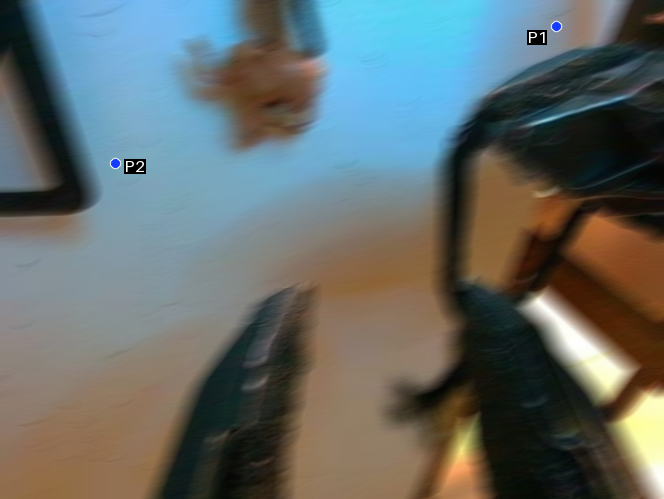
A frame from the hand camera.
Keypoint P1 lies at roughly 17 cm from the camera.
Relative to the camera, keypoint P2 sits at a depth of 14 cm.
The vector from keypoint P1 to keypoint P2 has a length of 18 cm.
